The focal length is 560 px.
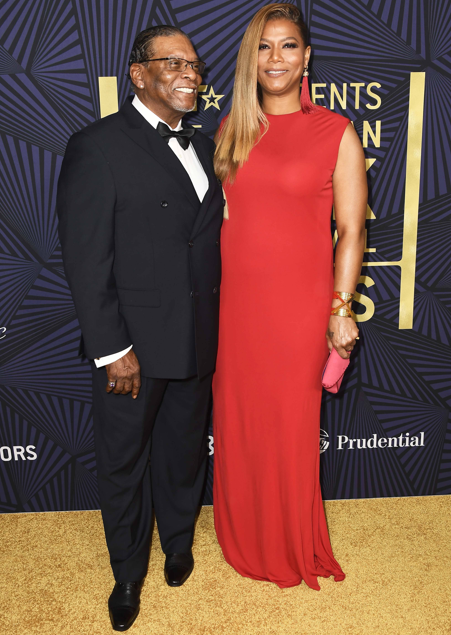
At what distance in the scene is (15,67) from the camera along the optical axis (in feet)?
7.28

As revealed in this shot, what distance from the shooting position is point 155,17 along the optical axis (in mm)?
2209

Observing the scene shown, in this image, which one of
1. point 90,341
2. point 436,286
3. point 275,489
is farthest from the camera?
point 436,286

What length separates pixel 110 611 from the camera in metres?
2.02

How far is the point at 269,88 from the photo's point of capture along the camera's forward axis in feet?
6.28

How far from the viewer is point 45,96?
7.39 ft

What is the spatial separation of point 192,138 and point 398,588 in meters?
1.84

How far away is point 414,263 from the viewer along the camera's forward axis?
8.18 ft

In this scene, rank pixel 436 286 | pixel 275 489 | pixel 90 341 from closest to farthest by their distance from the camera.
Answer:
pixel 90 341 → pixel 275 489 → pixel 436 286

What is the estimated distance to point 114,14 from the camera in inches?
86.6

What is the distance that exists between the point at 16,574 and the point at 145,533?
59 centimetres

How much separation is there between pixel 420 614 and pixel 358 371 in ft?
3.28

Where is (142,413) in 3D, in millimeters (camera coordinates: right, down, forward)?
(-286, 330, 1943)

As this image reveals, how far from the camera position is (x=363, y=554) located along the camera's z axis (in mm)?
2340

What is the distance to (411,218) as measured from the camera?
8.04 ft

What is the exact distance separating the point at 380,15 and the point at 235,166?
0.97m

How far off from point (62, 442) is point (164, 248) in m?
1.27

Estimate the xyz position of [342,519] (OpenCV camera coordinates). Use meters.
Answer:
(0.54, 0.92, 2.59)

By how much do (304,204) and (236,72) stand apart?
20.6 inches

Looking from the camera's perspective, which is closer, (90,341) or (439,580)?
(90,341)

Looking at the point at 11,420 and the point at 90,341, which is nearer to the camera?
the point at 90,341

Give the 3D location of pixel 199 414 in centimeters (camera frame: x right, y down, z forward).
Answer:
(-10, 37, 215)

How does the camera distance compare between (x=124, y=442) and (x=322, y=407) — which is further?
(x=322, y=407)
